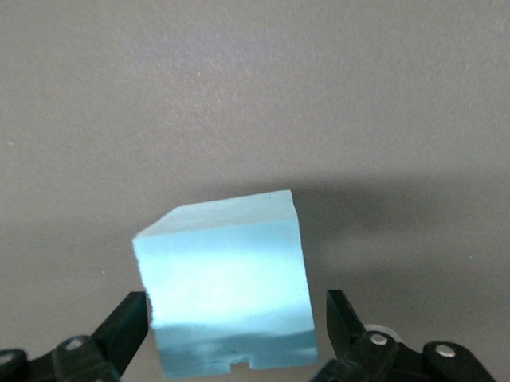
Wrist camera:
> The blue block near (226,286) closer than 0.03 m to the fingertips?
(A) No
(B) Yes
(A)
